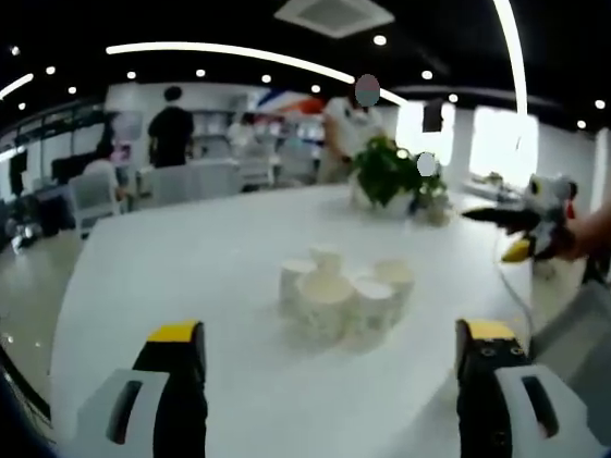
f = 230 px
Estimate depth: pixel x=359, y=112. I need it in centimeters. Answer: around 149.4 centimeters
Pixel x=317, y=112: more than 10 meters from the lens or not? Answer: no
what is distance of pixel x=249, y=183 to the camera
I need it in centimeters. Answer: around 302.4 centimeters
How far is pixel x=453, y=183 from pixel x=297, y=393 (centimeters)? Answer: around 558.7 centimeters
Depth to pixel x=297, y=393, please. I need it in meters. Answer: around 0.214 meters
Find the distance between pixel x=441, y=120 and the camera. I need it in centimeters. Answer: around 172.5 centimeters
